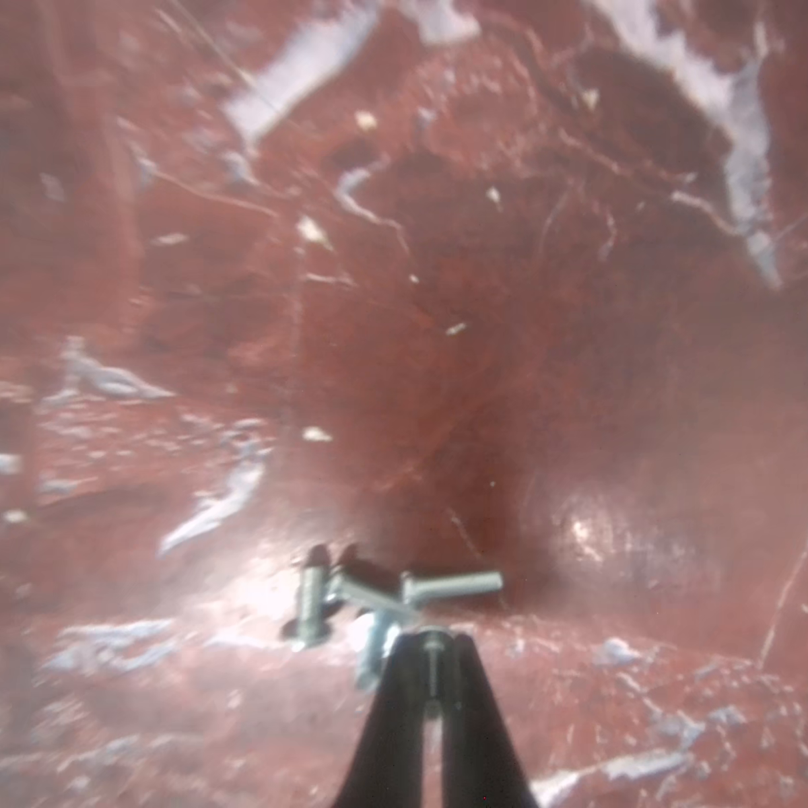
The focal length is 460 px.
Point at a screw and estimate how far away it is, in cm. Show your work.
Pixel: (420, 590)
Edge pixels: (400, 589), (501, 587)
Size in the image = sqrt((501 - 400)**2 + (589 - 587)**2) = 101 px
True size ~ 2.3 cm
Depth = focal length * true size / size in the image = 460 * 2.3 / 101 = 10.5 cm
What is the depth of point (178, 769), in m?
0.121
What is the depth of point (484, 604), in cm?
10.9
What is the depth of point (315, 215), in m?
0.092
